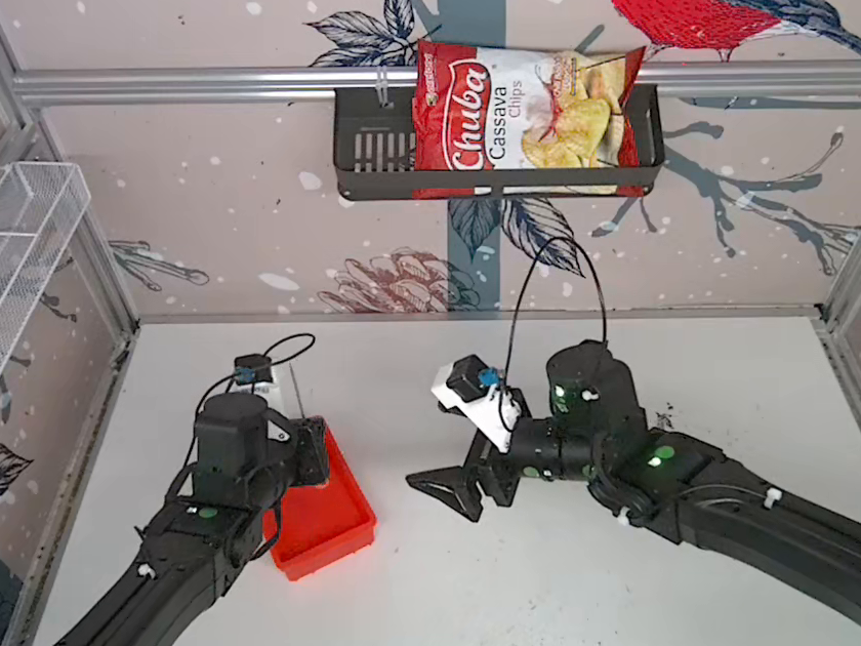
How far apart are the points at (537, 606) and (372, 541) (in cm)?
22.4
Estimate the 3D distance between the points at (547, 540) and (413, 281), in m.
0.49
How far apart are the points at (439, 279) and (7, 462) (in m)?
0.67
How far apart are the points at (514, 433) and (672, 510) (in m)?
0.17
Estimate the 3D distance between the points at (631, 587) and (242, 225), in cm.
77.2
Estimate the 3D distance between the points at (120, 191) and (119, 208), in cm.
2.9
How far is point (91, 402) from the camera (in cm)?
119.1
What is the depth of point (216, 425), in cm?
64.8
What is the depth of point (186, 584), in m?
0.56
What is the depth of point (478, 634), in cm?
89.4
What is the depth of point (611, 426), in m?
0.62
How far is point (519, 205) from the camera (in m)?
1.13
